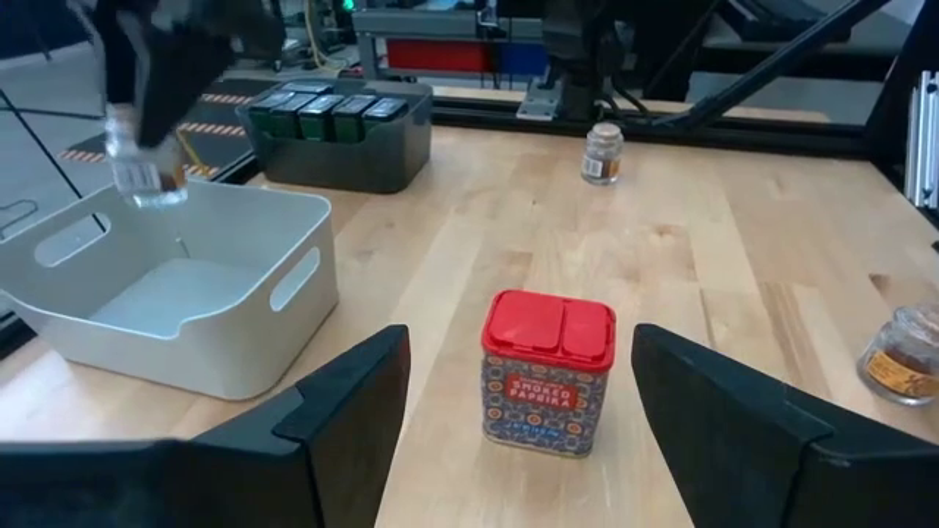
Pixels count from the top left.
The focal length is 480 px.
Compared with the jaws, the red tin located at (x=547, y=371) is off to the right.
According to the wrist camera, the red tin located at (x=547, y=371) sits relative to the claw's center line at 0.072 meters down.
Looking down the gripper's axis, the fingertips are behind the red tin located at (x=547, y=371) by 0.106 meters.
